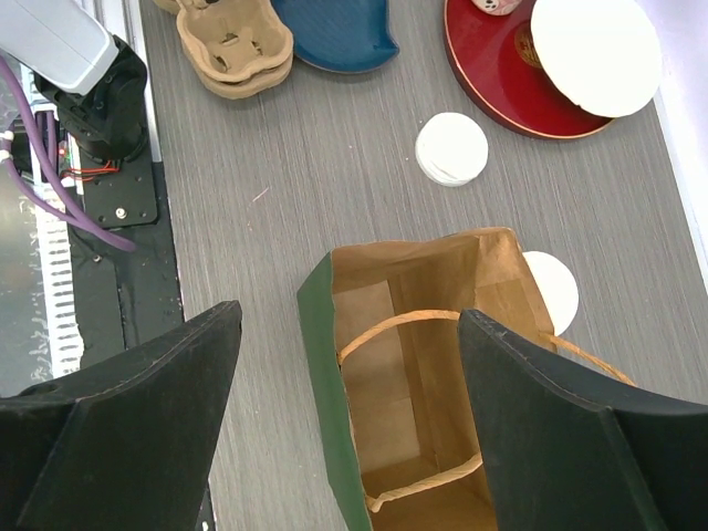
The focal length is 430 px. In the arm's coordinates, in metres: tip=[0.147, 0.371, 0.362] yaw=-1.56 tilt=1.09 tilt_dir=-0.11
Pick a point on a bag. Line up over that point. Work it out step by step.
Bag: at (394, 412)
Going straight down, the gripper lands at: (283, 340)
Offset right in the image ~ 0.128 m
Offset up in the image ~ -0.078 m
Image right, in the arm's axes = (cos(yaw), sin(yaw)) = (cos(-1.56), sin(-1.56)) = (0.011, -1.000)
Image up, in the arm's axes = (-sin(yaw), cos(yaw)) = (1.000, 0.011)
Move = offset right * image right + offset up * image up = 0.128 * (0.011, -1.000) + (-0.078) * (1.000, 0.011) = (-0.077, -0.129) m
Target = tip + move = (0.147, 0.371) + (-0.077, -0.129) = (0.070, 0.242) m
Length of the move = sqrt((-0.077)**2 + (-0.129)**2) = 0.150 m
Lined up to begin with (within 0.02 m)? 0.150 >= 0.02, so no
